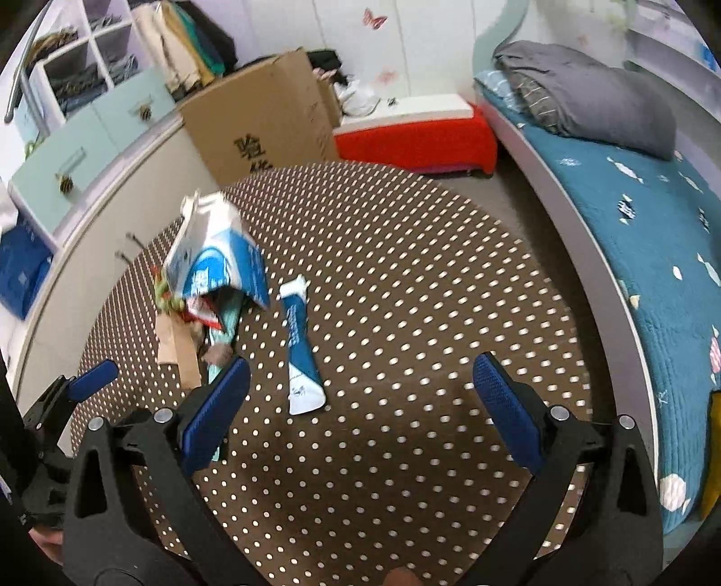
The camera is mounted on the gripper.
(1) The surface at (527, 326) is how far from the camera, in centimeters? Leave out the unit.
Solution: 15.4
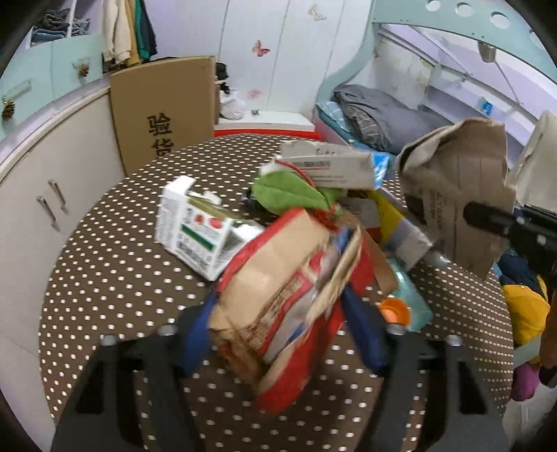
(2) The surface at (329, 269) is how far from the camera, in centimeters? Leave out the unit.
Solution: 9.8
